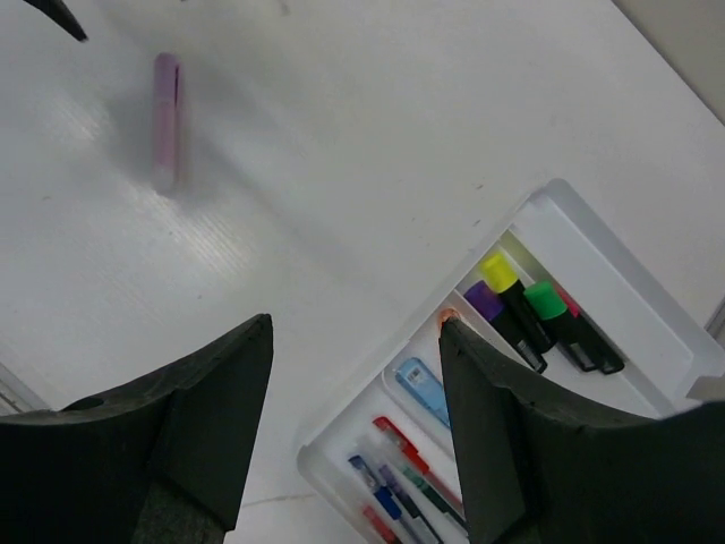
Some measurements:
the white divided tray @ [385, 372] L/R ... right
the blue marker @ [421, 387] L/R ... right
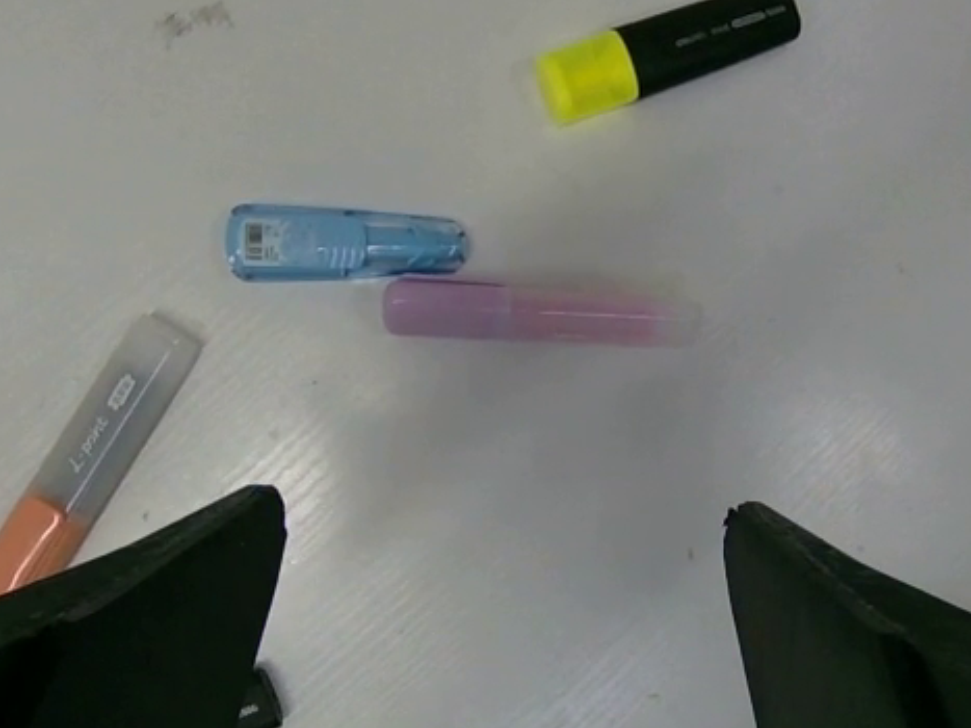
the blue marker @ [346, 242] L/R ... left
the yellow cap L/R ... right
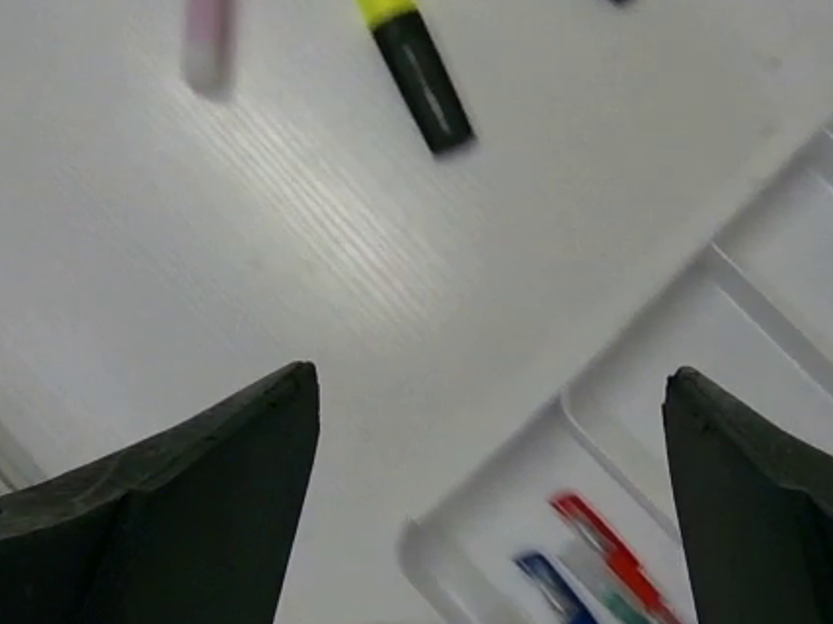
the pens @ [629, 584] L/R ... right
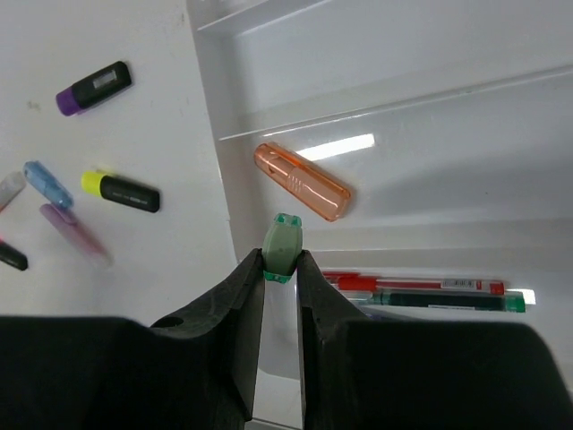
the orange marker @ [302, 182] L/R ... right
